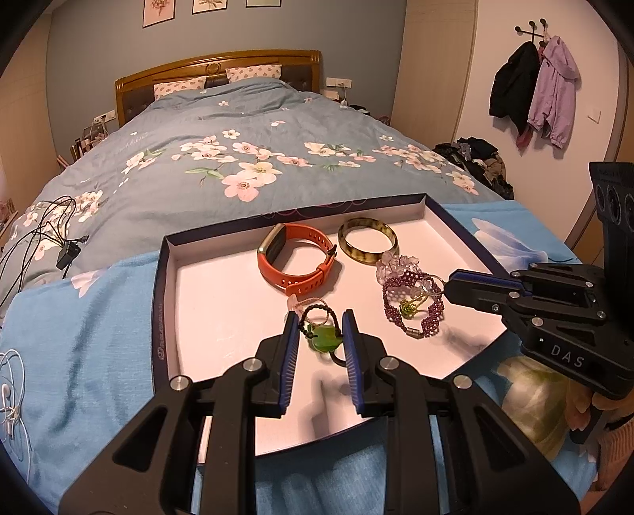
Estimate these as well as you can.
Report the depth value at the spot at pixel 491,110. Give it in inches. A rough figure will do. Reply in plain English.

From the lens, the spot at pixel 491,110 is about 43 inches away.

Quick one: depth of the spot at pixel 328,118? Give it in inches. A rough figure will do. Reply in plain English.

In this image, the depth of the spot at pixel 328,118 is roughly 41 inches.

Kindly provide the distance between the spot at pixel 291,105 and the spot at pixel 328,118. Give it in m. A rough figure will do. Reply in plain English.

The direct distance between the spot at pixel 291,105 and the spot at pixel 328,118 works out to 0.47 metres.

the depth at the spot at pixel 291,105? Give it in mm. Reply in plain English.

The depth of the spot at pixel 291,105 is 1342 millimetres.

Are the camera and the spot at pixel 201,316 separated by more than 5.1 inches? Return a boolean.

True

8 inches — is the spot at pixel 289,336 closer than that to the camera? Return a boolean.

True

